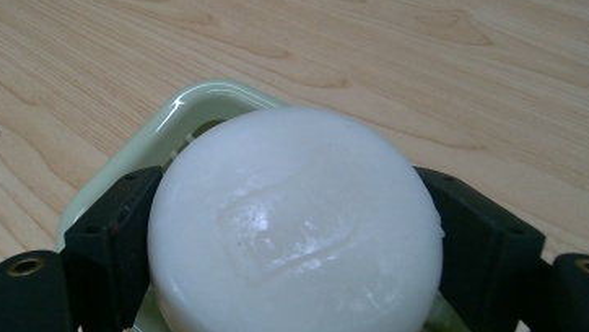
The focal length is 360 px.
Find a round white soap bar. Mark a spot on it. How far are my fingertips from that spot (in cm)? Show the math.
Where the fingertips would meet: at (282, 197), depth ≈ 11.2 cm
Round white soap bar: at (295, 235), depth ≈ 6.8 cm
Ahead = object depth − fingertip depth = 6.8 − 11.2 = -4.4 cm
Right of the fingertips ≈ -0.1 cm
Down from the fingertips ≈ 0.5 cm
Straight-line distance = √(ahead² + right² + down²) = √((-4.4)² + (-0.1)² + 0.5²) = 4.4 cm
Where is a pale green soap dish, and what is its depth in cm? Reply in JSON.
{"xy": [196, 117], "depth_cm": 13.0}
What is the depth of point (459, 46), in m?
0.175
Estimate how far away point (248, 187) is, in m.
0.073
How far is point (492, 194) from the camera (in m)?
0.137
